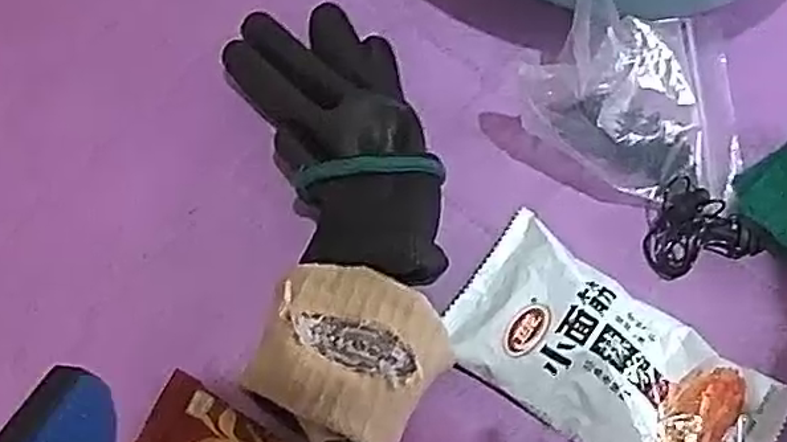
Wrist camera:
In the camera image, the white snack packet at (622, 363) is present on which side of the beige knitted cuff at (350, 369): right or left?
Answer: Right
If a sideways scanning beam hits the black glove at (350, 151) after the white snack packet at (622, 363), is it travelling toward the left or right?
Answer: Left
